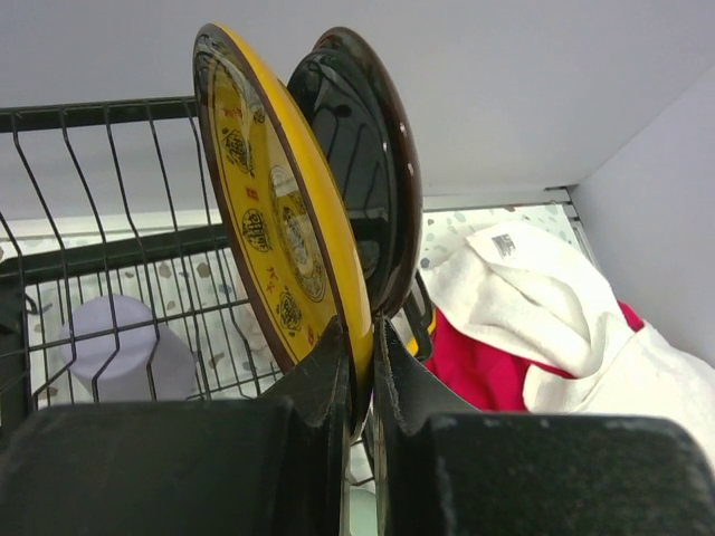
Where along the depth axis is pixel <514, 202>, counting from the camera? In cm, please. 66.4 cm
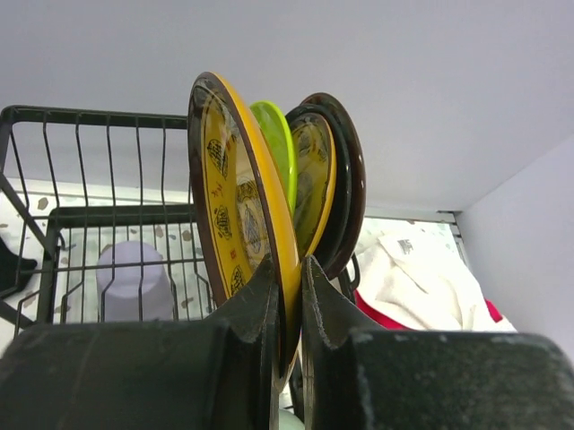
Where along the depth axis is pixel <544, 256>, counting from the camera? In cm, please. 60.4 cm
